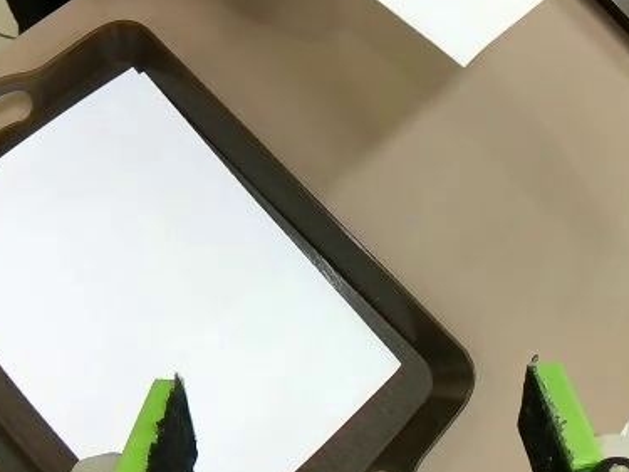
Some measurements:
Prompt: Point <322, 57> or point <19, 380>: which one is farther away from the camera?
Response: Point <322, 57>

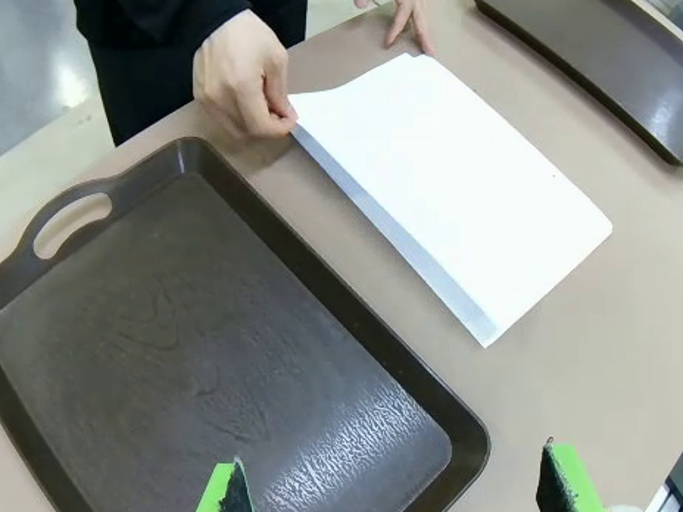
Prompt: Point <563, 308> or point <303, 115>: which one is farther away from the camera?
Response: Point <303, 115>

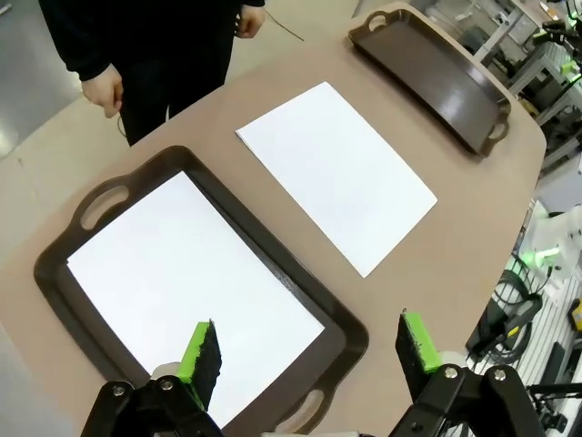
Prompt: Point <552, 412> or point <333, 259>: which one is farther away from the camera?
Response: Point <552, 412>

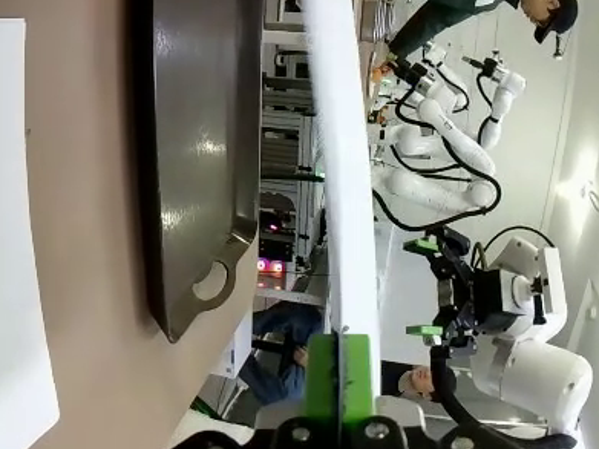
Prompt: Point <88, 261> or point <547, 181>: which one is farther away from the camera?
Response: Point <547, 181>

